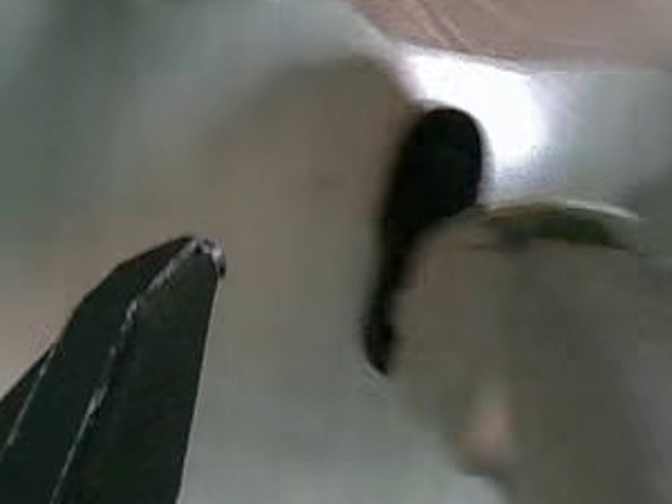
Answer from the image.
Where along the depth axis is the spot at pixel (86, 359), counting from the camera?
8.4 cm.

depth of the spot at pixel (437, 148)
62.4 cm, roughly.

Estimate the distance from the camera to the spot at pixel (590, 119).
The camera is 61.7 cm from the spot at pixel (590, 119).

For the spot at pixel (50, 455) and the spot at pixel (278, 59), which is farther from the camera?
Farther: the spot at pixel (278, 59)

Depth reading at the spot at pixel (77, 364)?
The depth is 8.4 cm.

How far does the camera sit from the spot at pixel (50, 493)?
7.3 cm.

